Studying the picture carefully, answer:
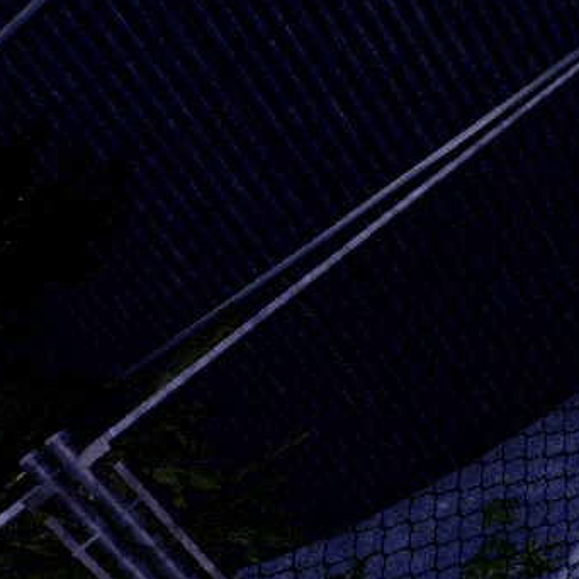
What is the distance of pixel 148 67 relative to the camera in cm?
539

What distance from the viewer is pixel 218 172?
18.0 feet

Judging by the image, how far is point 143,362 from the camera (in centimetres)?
614

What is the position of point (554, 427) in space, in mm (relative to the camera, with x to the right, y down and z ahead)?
(2788, 1453, 5364)

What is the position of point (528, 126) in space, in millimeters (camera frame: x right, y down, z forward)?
(2380, -1569, 5466)

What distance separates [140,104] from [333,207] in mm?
2025

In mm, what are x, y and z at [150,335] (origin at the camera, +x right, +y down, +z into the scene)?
(-1497, 541, 6041)

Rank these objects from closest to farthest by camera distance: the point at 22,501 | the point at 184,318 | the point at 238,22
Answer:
the point at 22,501 → the point at 238,22 → the point at 184,318

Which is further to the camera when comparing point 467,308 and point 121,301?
point 121,301

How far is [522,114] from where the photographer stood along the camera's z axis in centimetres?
225

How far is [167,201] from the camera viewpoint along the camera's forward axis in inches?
221

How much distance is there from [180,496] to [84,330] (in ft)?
9.18

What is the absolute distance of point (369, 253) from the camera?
5.48 metres

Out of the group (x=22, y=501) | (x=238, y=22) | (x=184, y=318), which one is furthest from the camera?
(x=184, y=318)

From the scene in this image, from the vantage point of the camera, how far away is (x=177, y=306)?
5855mm

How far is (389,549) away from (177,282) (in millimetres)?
3537

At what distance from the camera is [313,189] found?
541 centimetres

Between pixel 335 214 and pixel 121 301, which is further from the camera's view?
pixel 121 301

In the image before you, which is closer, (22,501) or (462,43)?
(22,501)

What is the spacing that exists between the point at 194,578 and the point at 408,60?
499cm

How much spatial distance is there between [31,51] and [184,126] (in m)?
1.50

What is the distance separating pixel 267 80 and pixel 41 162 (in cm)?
237

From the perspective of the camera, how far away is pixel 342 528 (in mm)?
6171
